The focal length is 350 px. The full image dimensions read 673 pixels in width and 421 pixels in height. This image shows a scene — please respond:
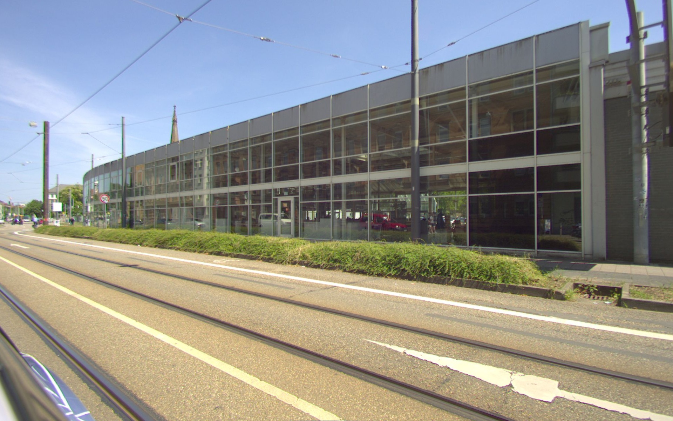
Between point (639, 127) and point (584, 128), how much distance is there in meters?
2.24

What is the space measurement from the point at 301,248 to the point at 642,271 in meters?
9.14

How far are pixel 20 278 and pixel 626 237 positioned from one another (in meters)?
16.3

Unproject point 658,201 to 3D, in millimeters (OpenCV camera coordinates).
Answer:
(8866, -200, 9476)

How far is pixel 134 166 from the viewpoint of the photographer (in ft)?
106

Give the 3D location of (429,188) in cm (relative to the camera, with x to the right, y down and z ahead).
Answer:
(1148, -233, 4089)

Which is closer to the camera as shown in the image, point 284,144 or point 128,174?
point 284,144

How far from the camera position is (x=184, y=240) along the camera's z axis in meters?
16.7

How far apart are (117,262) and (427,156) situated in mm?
23703

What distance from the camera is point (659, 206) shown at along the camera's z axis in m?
9.45

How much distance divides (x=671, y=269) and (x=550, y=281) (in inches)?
157

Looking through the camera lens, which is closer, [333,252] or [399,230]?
[333,252]

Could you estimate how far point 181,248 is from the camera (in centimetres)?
1591

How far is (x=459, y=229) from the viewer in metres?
22.7

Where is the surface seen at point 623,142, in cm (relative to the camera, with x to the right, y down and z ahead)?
(831, -184, 995)

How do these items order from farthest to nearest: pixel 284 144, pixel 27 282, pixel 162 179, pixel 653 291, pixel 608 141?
1. pixel 162 179
2. pixel 284 144
3. pixel 608 141
4. pixel 27 282
5. pixel 653 291

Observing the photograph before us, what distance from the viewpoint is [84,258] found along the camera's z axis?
1334cm

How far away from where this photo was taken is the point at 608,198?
10129mm

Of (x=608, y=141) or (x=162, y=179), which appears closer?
(x=608, y=141)

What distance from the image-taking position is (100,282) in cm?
814

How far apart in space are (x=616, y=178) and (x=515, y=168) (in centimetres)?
266

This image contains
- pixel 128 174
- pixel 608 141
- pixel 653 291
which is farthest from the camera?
pixel 128 174

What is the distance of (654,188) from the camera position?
950 cm
